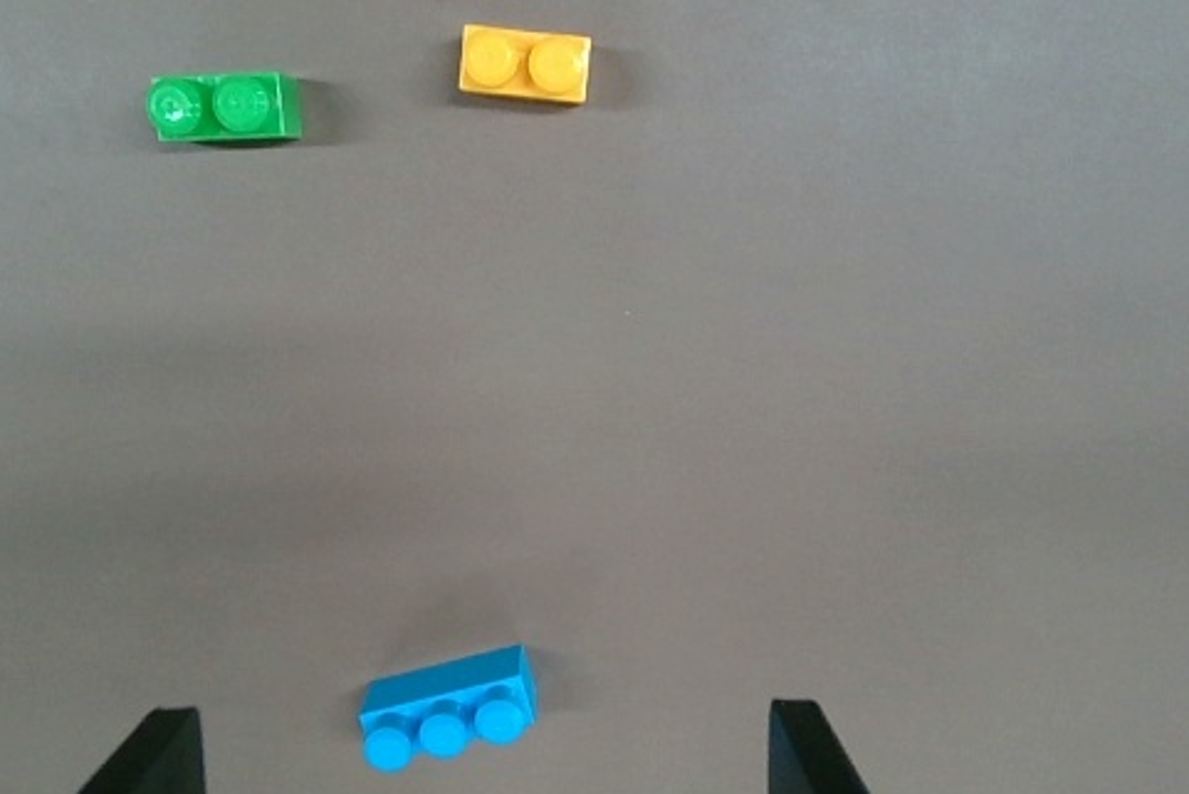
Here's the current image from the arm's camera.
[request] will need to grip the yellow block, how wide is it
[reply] 3.1 cm
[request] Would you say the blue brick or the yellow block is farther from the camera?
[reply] the blue brick
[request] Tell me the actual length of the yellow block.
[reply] 5.9 cm
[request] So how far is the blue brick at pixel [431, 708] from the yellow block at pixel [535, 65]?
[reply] 35.0 cm
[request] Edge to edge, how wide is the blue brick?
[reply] 5.3 cm
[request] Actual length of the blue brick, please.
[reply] 9.7 cm
